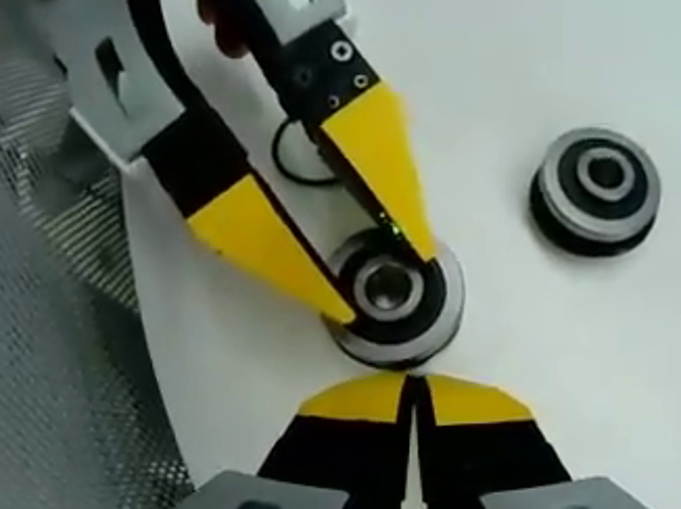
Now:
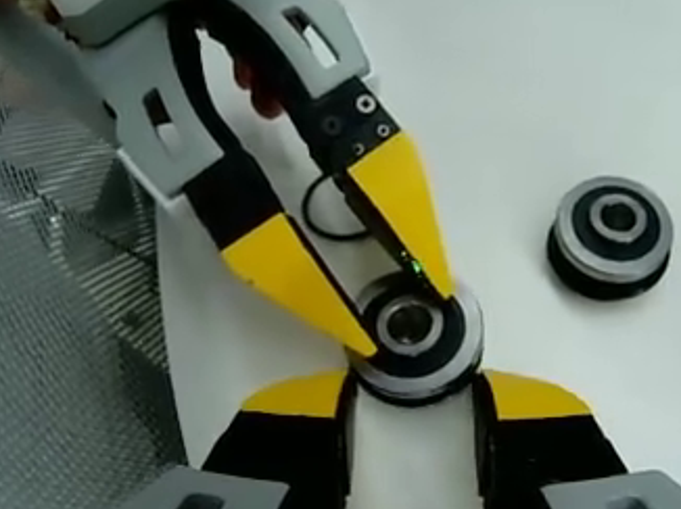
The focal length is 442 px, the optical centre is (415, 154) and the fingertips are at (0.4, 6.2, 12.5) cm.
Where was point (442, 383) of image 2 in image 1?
[423, 350]
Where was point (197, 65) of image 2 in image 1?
[155, 8]
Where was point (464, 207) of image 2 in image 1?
[445, 151]
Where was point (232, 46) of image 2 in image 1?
out of view
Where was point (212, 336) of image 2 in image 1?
[183, 293]
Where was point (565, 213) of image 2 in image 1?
[550, 164]
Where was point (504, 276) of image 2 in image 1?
[485, 225]
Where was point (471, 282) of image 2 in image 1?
[452, 244]
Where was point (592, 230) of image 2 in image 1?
[578, 185]
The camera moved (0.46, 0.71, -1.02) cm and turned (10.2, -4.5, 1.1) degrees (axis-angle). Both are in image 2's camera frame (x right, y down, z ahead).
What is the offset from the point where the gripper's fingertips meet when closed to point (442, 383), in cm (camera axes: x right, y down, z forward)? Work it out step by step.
In image 1: (423, 350)
Lens distortion: too large to triangulate
Depth by eye ≈ 10.9 cm
Right of the camera ≈ 0.8 cm
Down from the camera ≈ 6.3 cm
From the fingertips = (right, down, depth) - fingertips = (0.8, 6.3, 10.9) - (0.4, 6.2, 12.5) = (0.4, 0.1, -1.6) cm
Would closing now pinch that exact spot? yes
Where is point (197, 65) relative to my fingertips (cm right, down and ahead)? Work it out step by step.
In image 1: (155, 8)
Lens distortion: too large to triangulate
Depth by eye ≈ 13.6 cm
Right of the camera ≈ -7.4 cm
Down from the camera ≈ -3.0 cm
From the fingertips = (right, down, depth) - fingertips = (-7.4, -3.0, 13.6) - (0.4, 6.2, 12.5) = (-7.8, -9.2, 1.1) cm
Would closing now pinch that exact spot? no
